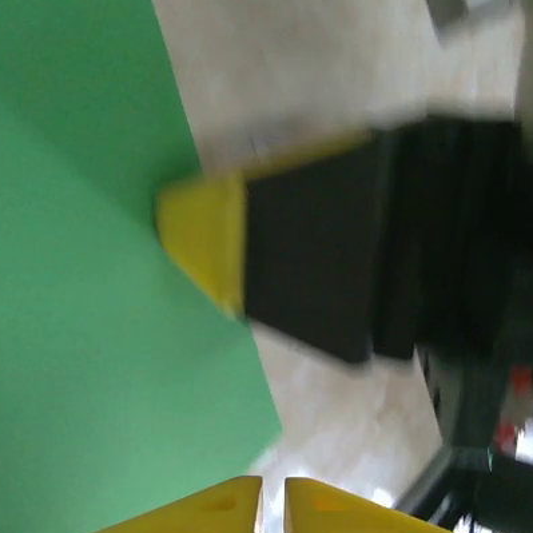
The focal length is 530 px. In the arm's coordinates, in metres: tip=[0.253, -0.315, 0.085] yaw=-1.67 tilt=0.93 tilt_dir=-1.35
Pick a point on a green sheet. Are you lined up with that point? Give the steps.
Green sheet: at (75, 382)
Where the gripper would land if it went straight down: (62, 407)
Error right in the image ~ 0.003 m
Error up in the image ~ 0.005 m
Image right, in the arm's axes = (cos(yaw), sin(yaw)) = (cos(-1.67), sin(-1.67)) = (-0.099, -0.995)
Image up, in the arm's axes = (-sin(yaw), cos(yaw)) = (0.995, -0.099)
Move = error right * image right + error up * image up = 0.003 * (-0.099, -0.995) + 0.005 * (0.995, -0.099) = (0.005, -0.003) m
Target = tip + move = (0.253, -0.315) + (0.005, -0.003) = (0.258, -0.318) m
Length of the move = sqrt(0.005**2 + (-0.003)**2) = 0.006 m
Lined up (within 0.02 m)? 0.006 < 0.02, so yes
